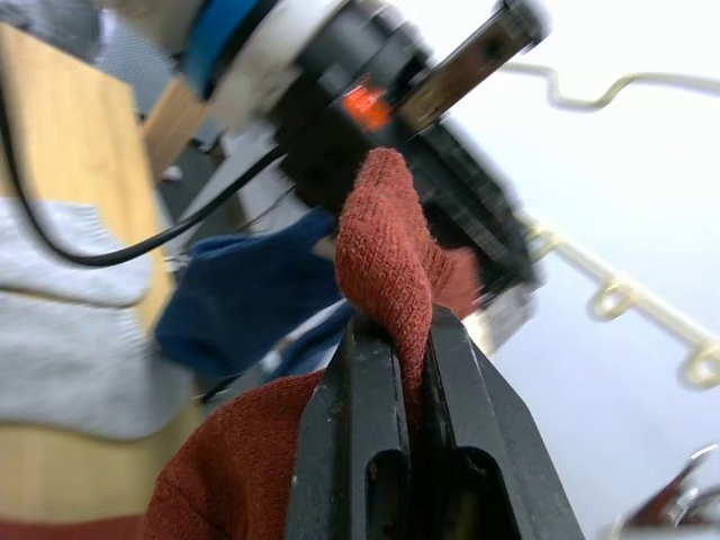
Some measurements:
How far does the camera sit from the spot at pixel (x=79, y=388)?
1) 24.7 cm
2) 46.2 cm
1)
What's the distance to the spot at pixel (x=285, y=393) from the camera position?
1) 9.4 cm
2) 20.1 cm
1)
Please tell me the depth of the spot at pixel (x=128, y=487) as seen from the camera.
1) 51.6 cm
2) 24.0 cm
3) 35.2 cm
2)
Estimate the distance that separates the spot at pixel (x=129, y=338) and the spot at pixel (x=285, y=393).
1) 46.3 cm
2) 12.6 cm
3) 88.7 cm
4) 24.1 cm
4)
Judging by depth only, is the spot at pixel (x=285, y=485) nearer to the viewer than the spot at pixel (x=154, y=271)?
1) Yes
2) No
1)
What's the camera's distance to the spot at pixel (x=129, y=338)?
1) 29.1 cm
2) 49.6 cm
1)
